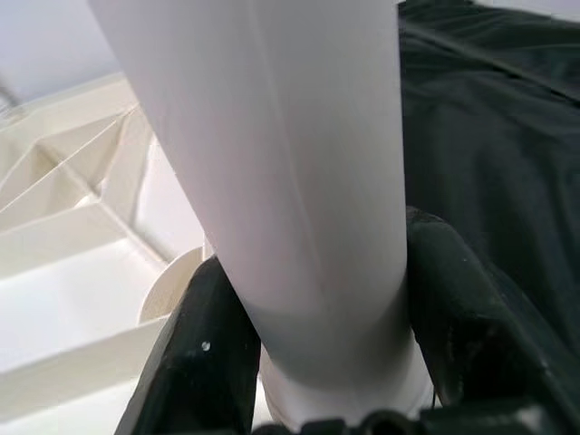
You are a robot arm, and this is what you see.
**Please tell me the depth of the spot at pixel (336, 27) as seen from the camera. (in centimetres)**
4.9cm

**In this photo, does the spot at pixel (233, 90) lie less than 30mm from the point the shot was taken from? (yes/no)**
No

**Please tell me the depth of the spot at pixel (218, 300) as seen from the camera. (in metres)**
0.065m

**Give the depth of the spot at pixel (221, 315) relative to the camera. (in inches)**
2.5in

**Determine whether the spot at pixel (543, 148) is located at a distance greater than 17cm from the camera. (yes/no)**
Yes

